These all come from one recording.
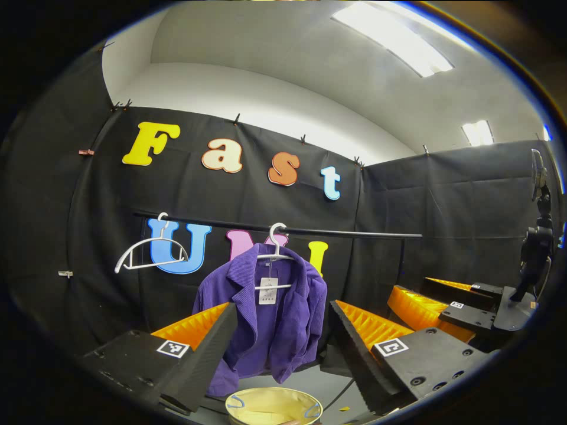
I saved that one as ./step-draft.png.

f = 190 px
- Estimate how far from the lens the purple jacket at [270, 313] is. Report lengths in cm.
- 50.4 centimetres
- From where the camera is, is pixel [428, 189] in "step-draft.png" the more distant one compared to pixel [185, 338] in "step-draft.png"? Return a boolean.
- true
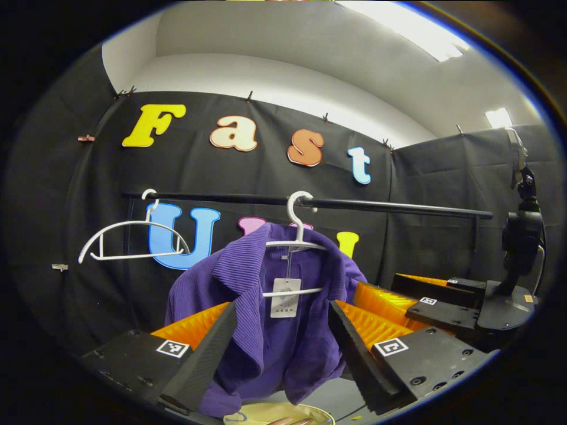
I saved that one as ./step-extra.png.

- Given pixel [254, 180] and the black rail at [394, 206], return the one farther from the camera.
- pixel [254, 180]
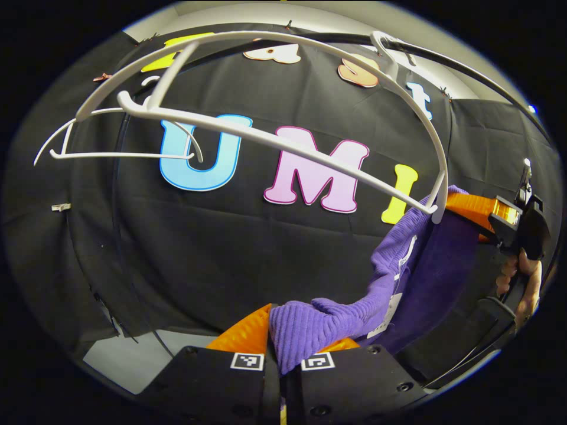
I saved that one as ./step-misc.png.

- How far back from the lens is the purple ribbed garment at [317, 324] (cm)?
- 8.2 centimetres
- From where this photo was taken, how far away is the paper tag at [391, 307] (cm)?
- 14.8 centimetres
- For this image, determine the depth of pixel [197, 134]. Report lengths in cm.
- 52.9 centimetres
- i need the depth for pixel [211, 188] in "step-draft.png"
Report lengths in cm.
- 94.5 centimetres
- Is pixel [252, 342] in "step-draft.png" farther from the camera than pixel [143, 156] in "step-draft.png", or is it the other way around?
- pixel [143, 156] in "step-draft.png"
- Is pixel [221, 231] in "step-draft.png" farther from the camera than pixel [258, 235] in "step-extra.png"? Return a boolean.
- true
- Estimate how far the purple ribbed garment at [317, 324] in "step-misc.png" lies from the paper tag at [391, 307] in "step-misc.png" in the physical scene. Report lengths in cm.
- 12.3 centimetres
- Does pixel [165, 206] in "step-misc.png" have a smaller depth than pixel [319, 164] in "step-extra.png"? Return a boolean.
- true
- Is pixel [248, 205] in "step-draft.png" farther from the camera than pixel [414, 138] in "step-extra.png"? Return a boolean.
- false
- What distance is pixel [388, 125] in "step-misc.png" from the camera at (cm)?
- 60.3 centimetres
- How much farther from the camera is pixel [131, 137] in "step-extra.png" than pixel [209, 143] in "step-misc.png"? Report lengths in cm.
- 11.1 centimetres
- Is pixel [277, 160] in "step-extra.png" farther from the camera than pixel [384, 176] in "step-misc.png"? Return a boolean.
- true
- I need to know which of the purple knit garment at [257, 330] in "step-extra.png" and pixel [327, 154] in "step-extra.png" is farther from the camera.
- pixel [327, 154] in "step-extra.png"
